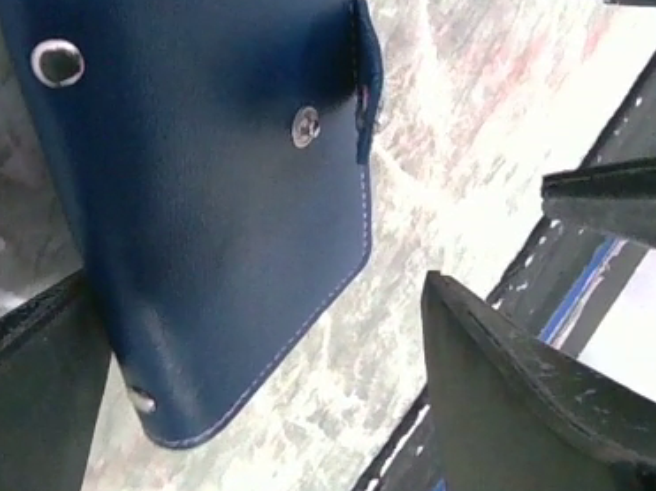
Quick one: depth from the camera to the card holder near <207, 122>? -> About 12.8 centimetres
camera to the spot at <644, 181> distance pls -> About 13.0 centimetres
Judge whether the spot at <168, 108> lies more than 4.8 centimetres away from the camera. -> Yep
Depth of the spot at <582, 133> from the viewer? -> About 29.8 centimetres
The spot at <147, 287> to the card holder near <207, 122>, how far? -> About 3.0 centimetres
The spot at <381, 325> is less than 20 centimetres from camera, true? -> Nope
